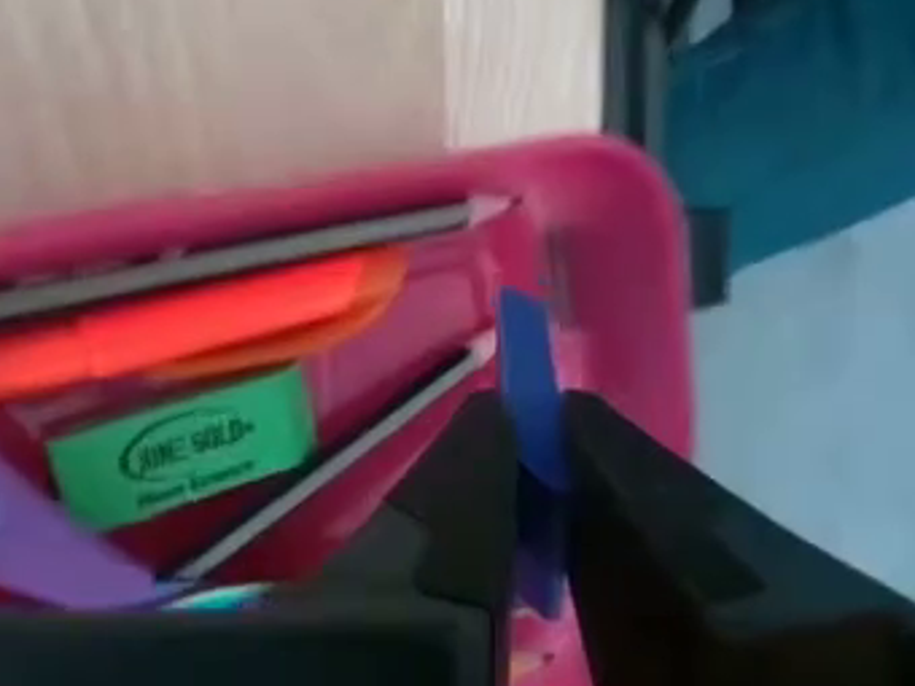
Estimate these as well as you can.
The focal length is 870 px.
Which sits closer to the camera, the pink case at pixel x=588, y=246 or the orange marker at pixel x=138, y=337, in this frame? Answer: The orange marker.
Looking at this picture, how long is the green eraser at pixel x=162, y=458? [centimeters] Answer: About 4.7cm.
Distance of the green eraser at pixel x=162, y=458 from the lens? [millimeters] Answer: About 162mm.
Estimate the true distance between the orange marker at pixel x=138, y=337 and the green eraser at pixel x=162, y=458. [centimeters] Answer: About 2.5cm.
